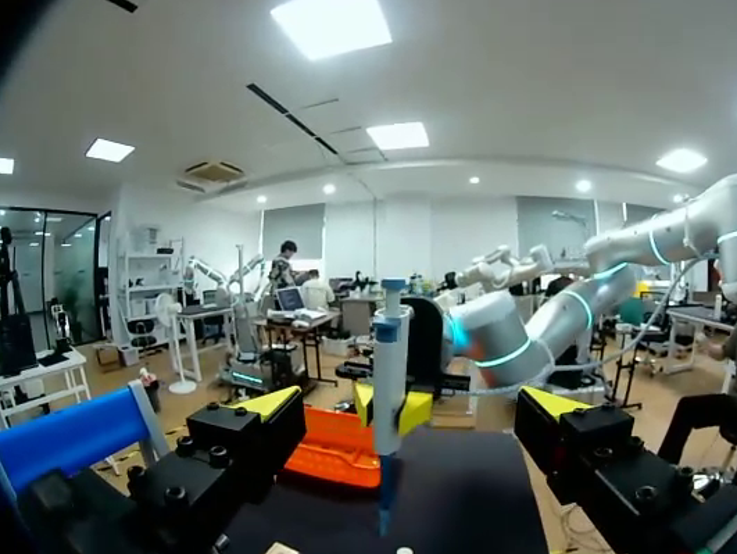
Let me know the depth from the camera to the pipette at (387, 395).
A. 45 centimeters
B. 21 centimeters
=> B.
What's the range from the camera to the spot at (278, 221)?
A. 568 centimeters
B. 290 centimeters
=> A.
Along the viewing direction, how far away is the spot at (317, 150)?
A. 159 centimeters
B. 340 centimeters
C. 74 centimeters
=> B.
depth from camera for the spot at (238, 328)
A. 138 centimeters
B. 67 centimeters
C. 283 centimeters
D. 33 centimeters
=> C.
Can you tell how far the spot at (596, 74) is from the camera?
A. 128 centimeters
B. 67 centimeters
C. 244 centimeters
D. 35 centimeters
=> A.
